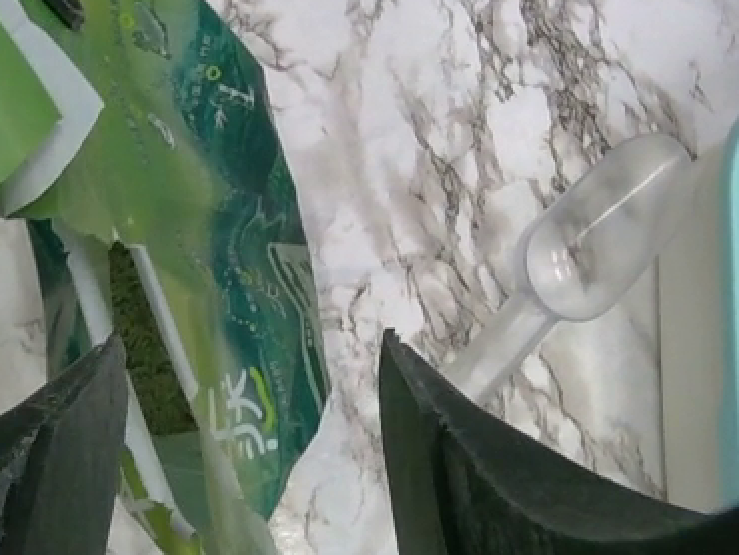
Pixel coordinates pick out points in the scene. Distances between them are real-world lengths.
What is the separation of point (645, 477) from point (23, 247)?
0.367m

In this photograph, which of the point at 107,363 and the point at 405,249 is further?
the point at 405,249

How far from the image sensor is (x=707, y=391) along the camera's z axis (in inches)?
16.28

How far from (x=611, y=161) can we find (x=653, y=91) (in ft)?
0.308

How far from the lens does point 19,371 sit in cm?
38.1

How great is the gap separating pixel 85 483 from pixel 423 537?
0.050 meters

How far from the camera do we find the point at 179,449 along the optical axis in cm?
17.8

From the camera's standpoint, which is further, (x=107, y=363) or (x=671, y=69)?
(x=671, y=69)

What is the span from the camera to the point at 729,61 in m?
0.519

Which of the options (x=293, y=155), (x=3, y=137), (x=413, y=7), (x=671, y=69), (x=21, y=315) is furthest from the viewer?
(x=671, y=69)

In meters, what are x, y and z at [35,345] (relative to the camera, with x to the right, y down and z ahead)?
(-0.170, 0.035, 0.384)

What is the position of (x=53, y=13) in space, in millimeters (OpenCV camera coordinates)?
(-69, -58, 164)

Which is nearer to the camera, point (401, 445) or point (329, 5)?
point (401, 445)

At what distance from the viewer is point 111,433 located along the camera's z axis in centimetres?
13.2

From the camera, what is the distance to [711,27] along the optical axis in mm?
519

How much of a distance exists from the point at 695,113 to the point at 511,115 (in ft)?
0.406

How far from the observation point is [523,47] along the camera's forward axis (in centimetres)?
48.0

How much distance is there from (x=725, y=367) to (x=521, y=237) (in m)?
0.121

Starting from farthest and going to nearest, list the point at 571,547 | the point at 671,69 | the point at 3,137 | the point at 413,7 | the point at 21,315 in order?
1. the point at 671,69
2. the point at 413,7
3. the point at 21,315
4. the point at 3,137
5. the point at 571,547

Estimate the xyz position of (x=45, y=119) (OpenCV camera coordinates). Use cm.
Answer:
(-5.4, -2.6, 12.4)

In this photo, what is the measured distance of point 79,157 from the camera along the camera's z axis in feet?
0.500

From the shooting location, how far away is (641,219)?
0.461 metres

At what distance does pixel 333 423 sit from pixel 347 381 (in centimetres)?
2.3
